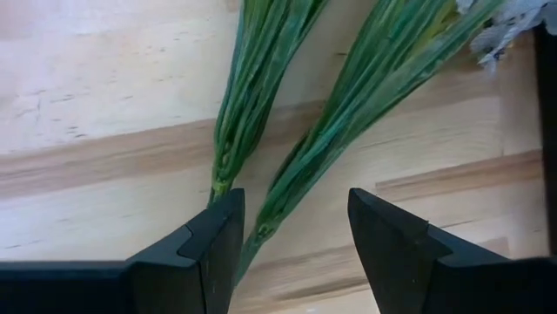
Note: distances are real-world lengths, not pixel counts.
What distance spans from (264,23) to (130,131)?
7.4 centimetres

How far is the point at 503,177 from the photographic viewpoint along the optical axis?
14.5 centimetres

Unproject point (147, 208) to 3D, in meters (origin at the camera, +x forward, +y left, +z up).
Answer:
(0.128, 0.059, -0.024)

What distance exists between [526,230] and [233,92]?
168 millimetres

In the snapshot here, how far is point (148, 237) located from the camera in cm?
12.9

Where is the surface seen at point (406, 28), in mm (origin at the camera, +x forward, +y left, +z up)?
(121, -56, 54)

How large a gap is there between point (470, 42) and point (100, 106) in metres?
0.174

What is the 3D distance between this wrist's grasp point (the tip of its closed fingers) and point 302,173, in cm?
1.9

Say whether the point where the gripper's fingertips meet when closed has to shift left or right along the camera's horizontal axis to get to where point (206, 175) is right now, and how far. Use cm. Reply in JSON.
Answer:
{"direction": "left", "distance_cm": 4.3}

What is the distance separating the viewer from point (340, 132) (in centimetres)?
12.4

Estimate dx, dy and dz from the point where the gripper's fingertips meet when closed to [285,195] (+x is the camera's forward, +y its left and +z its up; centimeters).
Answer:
(1.8, 0.7, 0.0)

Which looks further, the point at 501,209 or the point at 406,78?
the point at 501,209

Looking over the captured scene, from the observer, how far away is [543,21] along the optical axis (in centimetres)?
13.4

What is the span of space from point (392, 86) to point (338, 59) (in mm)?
28

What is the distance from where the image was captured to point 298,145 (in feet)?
0.429

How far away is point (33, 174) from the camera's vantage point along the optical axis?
12.1 cm

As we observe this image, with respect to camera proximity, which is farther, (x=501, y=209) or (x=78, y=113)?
(x=501, y=209)

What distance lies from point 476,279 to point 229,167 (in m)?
0.095

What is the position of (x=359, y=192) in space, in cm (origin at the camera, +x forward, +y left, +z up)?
(10.1, -3.0, -1.4)

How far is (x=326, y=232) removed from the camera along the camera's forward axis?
139mm

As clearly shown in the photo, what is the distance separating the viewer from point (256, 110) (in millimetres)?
122

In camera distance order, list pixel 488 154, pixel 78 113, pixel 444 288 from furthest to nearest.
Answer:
pixel 488 154
pixel 78 113
pixel 444 288

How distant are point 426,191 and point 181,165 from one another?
0.120 metres

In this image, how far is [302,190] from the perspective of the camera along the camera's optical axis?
12.9 centimetres

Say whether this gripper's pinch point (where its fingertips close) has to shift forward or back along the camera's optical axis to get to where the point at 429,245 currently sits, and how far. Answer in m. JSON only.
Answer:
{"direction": "back", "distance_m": 0.045}

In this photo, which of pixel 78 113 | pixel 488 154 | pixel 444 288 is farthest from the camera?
pixel 488 154
